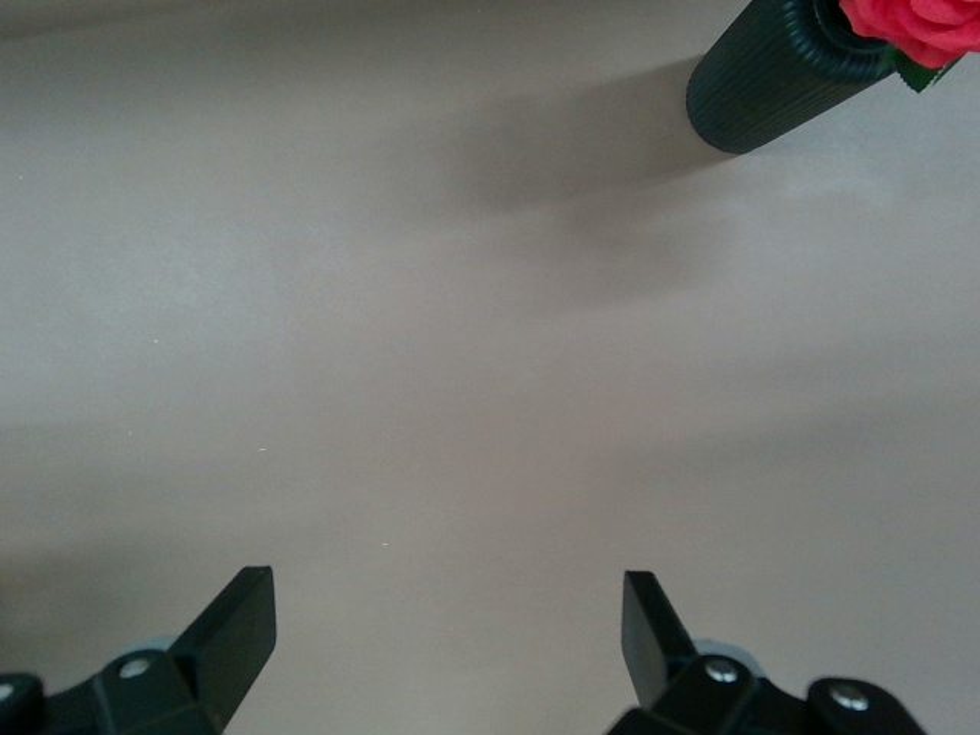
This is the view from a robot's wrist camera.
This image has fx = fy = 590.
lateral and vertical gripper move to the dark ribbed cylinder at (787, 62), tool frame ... right 0.20 metres, then up 0.23 metres
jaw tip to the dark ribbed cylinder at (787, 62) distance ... 0.39 metres
